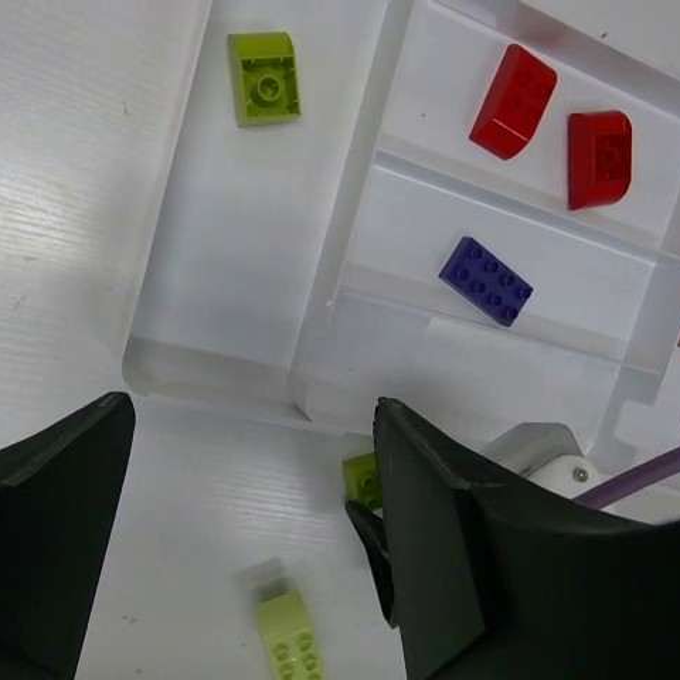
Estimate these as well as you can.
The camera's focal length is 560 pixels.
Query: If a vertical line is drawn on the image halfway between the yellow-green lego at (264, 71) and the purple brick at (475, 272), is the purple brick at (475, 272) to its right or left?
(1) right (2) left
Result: 1
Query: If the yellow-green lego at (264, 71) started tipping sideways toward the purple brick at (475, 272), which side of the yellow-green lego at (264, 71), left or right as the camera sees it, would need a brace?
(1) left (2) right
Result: 2
